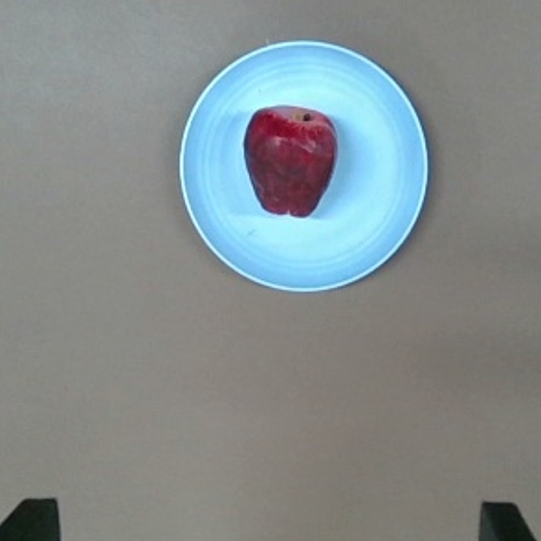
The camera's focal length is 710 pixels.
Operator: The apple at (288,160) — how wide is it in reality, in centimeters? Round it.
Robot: From the image, the width of the apple at (288,160) is estimated at 6 centimeters.
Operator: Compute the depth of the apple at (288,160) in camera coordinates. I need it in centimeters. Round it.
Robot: The apple at (288,160) lies at roughly 51 centimeters from the camera.
